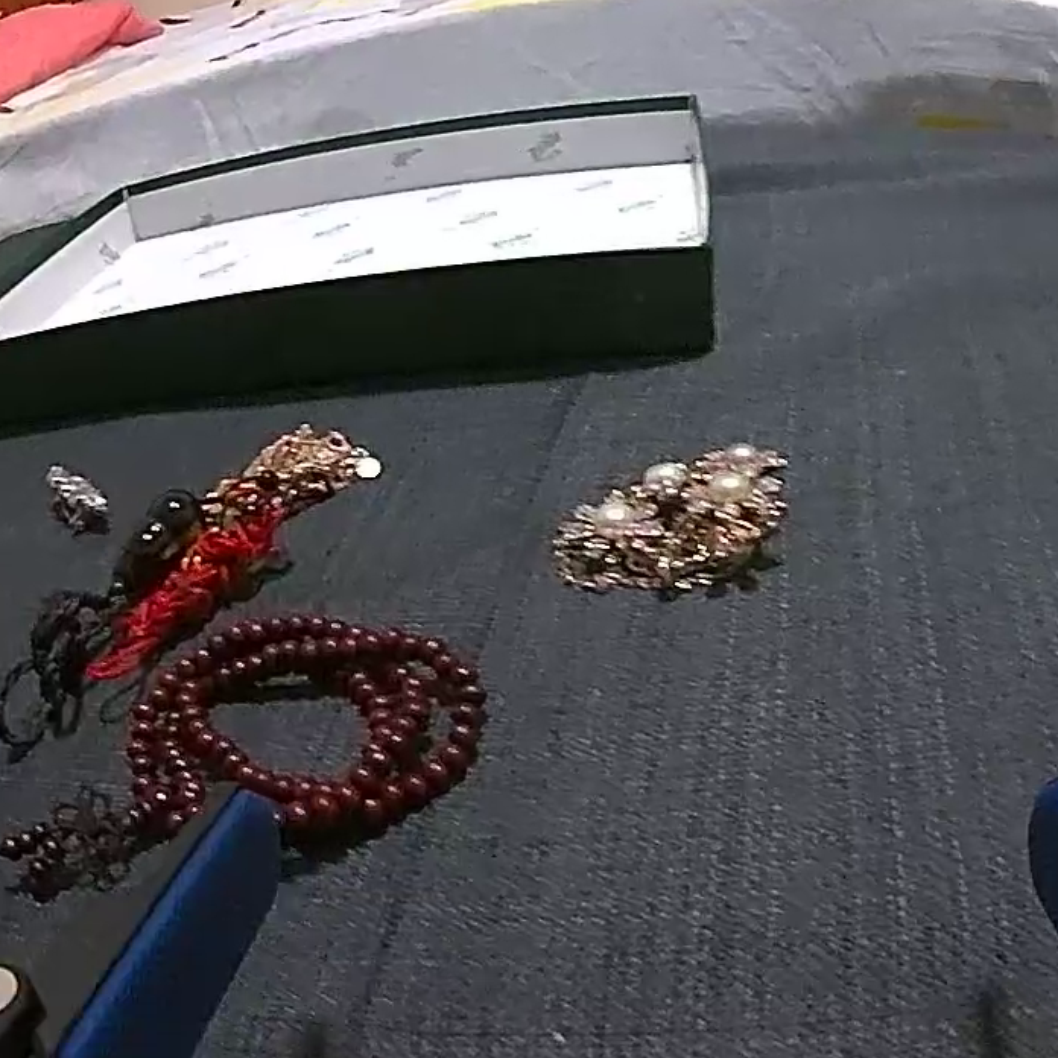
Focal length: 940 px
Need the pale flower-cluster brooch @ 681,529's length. ~0.054 m.
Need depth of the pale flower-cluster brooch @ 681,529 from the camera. ~0.210 m.
